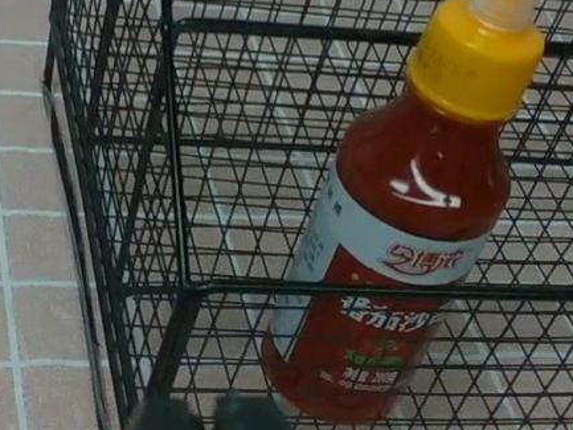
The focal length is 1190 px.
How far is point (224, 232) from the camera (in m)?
0.50
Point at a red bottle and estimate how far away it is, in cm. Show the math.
Pixel: (410, 203)
Edges: (347, 131), (502, 207)
Size in the image = √((502 − 347)² + (207 − 131)²) = 173 px
True size ≈ 4.9 cm
Distance = focal length × true size / size in the image = 1190 × 4.9 / 173 = 33.7 cm
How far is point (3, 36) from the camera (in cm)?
57.3
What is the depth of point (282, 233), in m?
0.51
